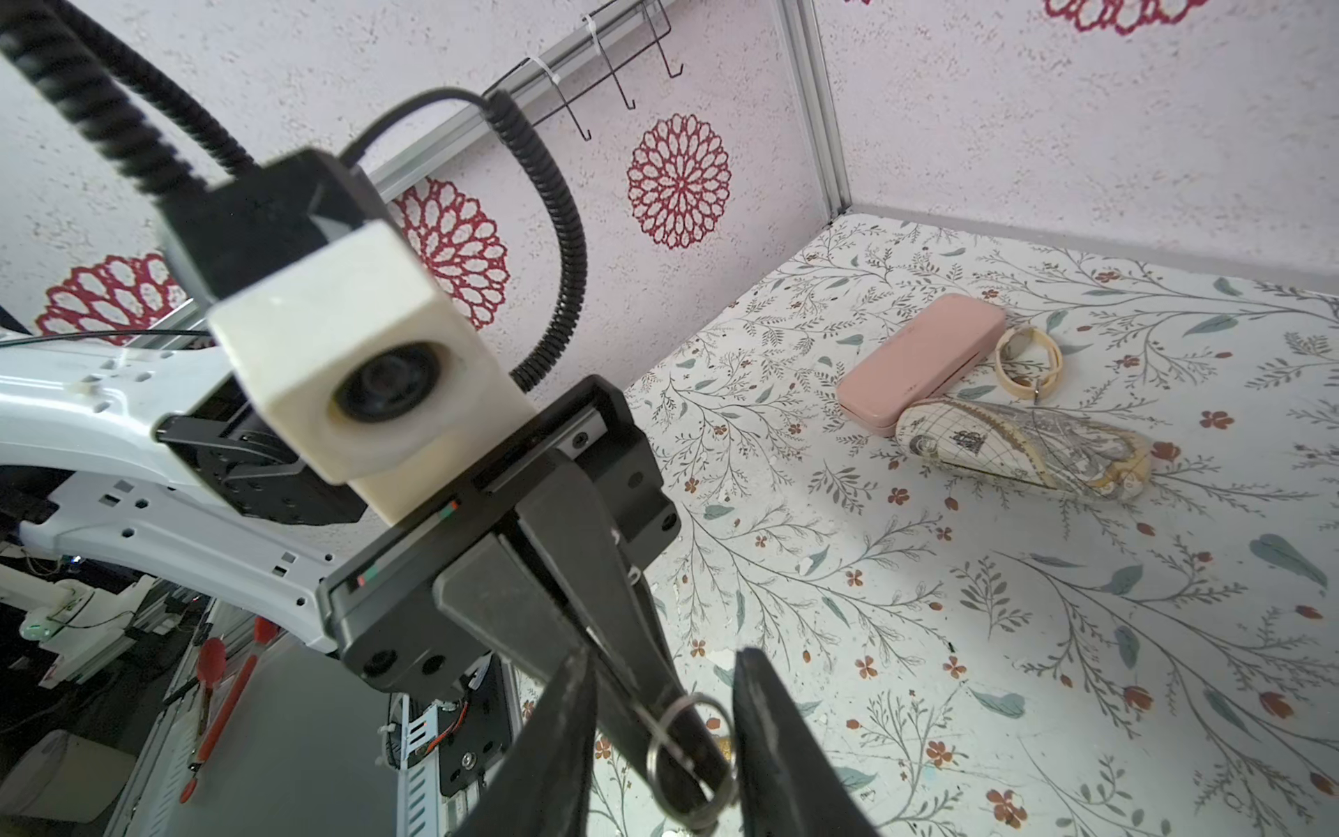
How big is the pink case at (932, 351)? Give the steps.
True size ≈ 16.9 cm
Edges: (852, 418), (989, 304)
Size in the image = √((989 - 852)² + (418 - 304)²) = 178 px
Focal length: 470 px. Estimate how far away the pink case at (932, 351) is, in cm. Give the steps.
Distance from the camera = focal length · true size / size in the image = 470 · 16.9 / 178 = 44.6 cm
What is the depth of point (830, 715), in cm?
32.2
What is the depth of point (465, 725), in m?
0.439
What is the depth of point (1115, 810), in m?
0.241
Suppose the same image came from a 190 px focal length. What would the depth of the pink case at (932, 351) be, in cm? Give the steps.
Distance from the camera = focal length · true size / size in the image = 190 · 16.9 / 178 = 18.0 cm
